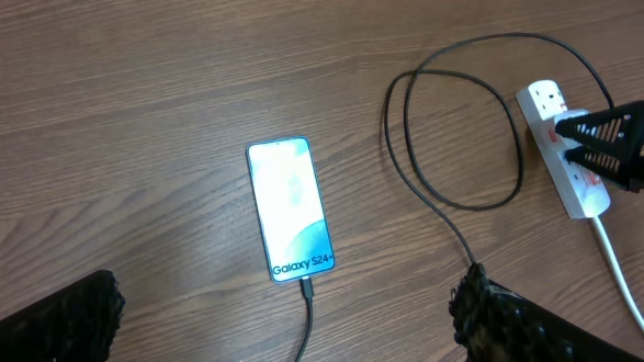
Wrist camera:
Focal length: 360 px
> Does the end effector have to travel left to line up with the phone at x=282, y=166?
Yep.
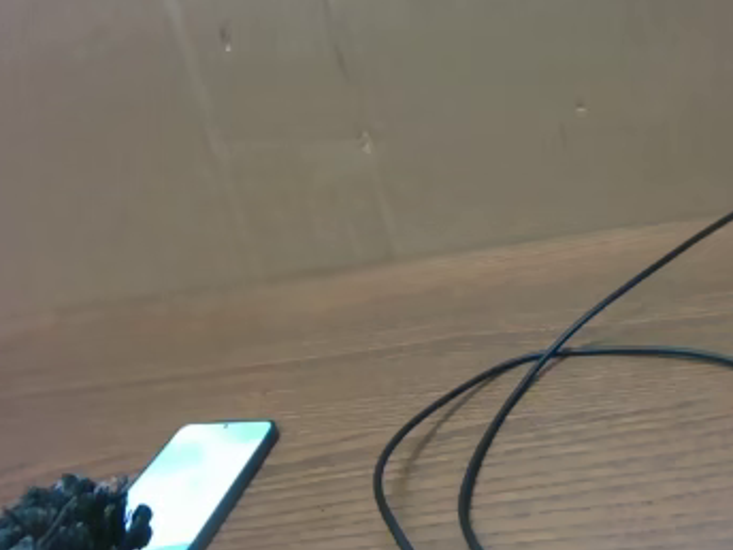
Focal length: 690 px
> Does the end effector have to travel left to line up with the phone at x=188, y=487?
Yep.
